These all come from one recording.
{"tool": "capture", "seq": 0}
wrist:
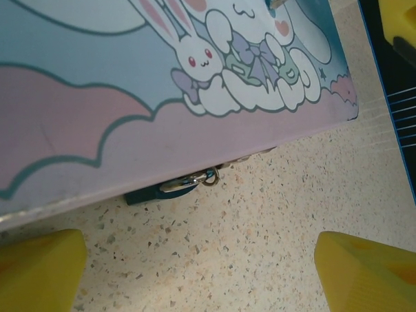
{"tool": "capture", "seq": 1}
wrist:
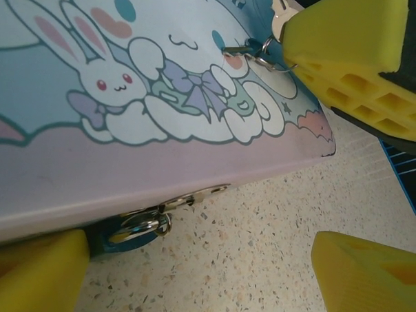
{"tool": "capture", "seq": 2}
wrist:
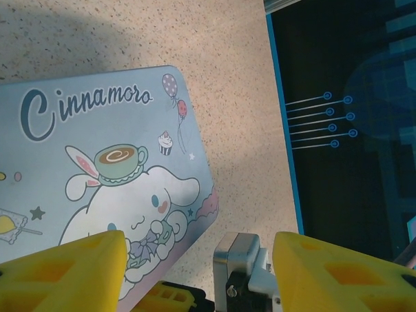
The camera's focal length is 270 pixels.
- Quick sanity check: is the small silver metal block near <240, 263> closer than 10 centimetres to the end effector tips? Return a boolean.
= True
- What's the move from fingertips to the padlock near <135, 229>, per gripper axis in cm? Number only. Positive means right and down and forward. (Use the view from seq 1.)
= (-2.1, -0.9, -0.2)
